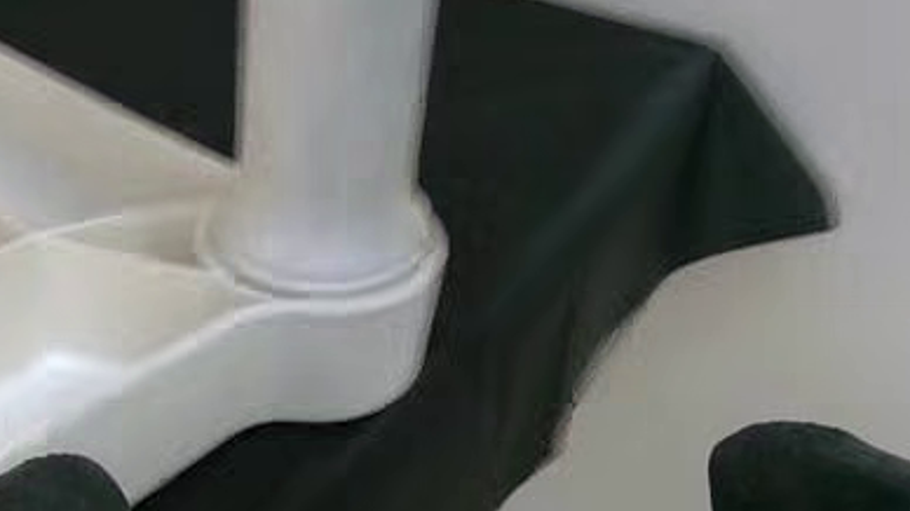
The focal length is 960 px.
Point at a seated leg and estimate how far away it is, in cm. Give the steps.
Position in the image: (334, 36)
Opposite edges: (245, 45), (428, 52)
Span in pixels = √((428 - 245)² + (52 - 45)²) = 183 px
Actual span ≈ 4.0 cm
Distance = focal length · actual span / span in pixels = 960 · 4.0 / 183 = 21.0 cm
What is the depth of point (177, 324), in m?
0.226
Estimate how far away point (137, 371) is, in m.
0.205
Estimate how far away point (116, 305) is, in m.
0.230
